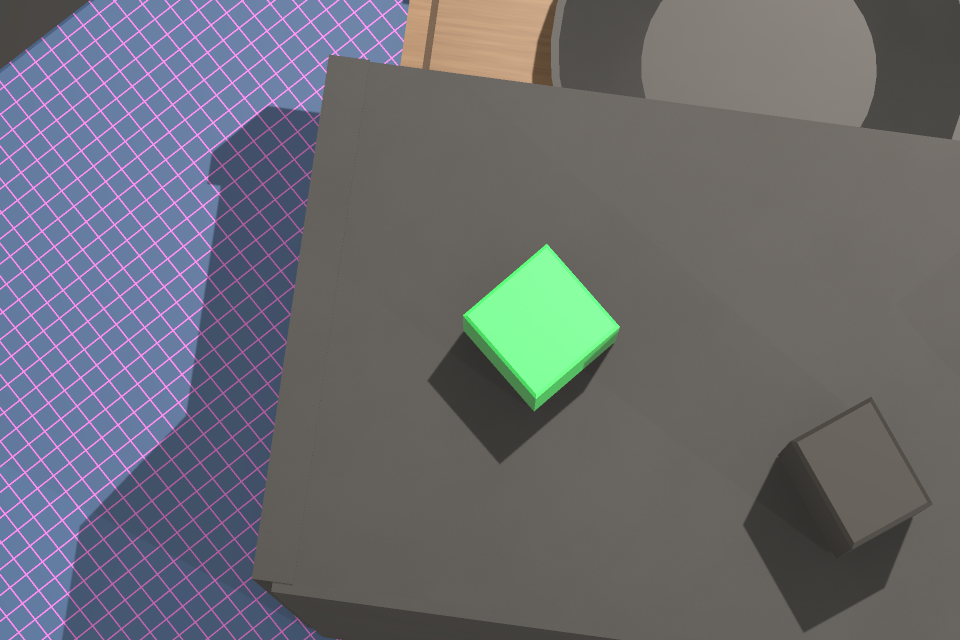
Q1. How far does the cube at (x=540, y=327) lie from the point of view of this shot?
A1. 1040 millimeters

Q2. From the block at (x=854, y=477), how far is the cube at (x=540, y=327)?
A2. 116 millimeters

Q3. Please give distance of the spot at pixel (x=421, y=52) from the spot at pixel (x=300, y=172).
A3. 328 millimeters

Q4. How far is the spot at pixel (x=421, y=52) from me, looking through this camera?
A4. 1121 millimeters

Q5. depth of the block at (x=854, y=477)
A5. 1022 millimeters

Q6. I'm checking: the spot at pixel (x=368, y=639) further than 900 millimeters from the camera? Answer yes or no.
A6. Yes

Q7. What's the depth to the spot at pixel (x=909, y=167)?
A7. 1086 millimeters

